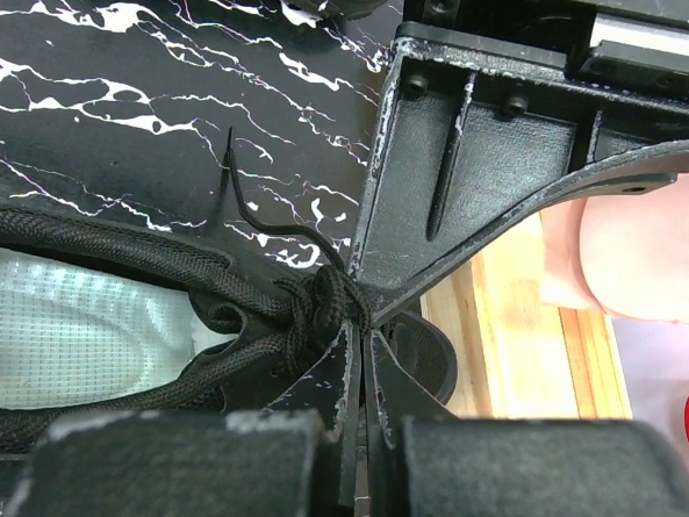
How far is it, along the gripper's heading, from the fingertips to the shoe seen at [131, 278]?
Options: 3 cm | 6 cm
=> 3 cm
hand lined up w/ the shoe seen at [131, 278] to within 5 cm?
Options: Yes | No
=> No
